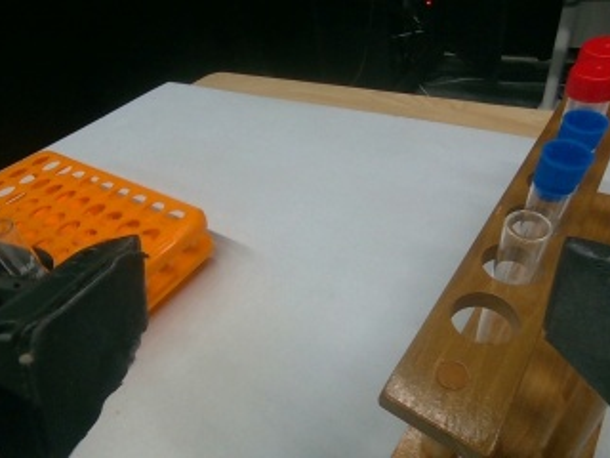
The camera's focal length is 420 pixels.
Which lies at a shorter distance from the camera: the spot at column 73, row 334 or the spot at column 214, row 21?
The spot at column 73, row 334.
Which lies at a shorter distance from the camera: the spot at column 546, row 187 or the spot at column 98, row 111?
The spot at column 546, row 187.
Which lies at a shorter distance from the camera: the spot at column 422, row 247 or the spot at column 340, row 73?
The spot at column 422, row 247.
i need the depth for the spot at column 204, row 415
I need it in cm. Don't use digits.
Twenty-three centimetres.
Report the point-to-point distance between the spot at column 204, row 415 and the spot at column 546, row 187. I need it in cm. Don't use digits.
Twenty centimetres.
